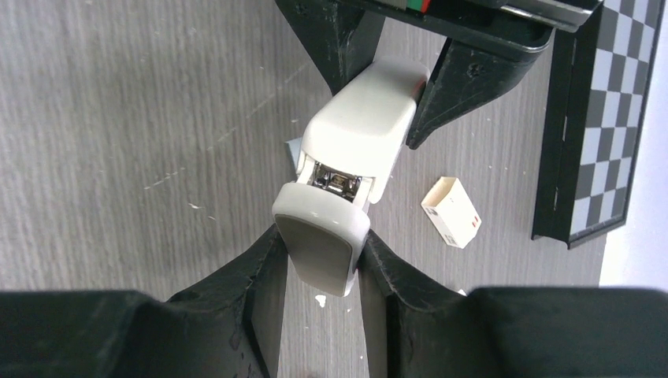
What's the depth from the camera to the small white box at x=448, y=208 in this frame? 257 mm.
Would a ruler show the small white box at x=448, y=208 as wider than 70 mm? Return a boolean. False
